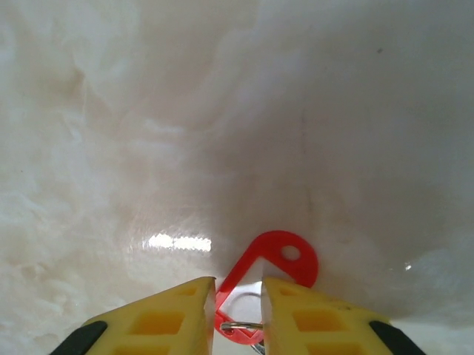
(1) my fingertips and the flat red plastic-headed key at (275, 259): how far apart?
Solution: 1.6 centimeters.
